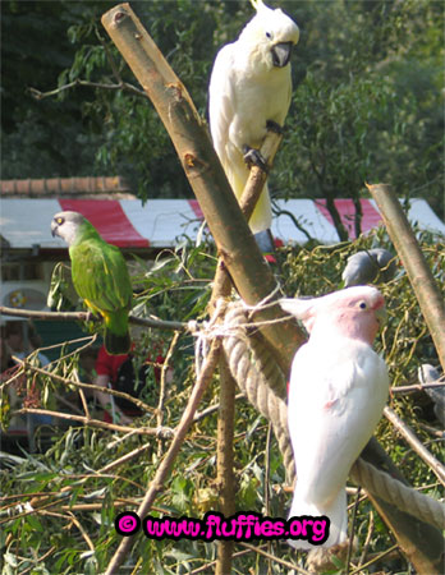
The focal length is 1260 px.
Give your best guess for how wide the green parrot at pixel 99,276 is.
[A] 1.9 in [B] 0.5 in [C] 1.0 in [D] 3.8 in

D

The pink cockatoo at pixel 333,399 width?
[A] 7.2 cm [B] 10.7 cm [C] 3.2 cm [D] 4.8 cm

B

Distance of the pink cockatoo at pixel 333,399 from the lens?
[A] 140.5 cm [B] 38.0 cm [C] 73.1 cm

A

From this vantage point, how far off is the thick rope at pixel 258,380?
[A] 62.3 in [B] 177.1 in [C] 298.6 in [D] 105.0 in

A

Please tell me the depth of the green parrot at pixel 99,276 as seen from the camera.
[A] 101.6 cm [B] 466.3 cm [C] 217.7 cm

C

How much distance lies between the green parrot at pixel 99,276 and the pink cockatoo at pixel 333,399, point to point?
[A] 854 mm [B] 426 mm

A

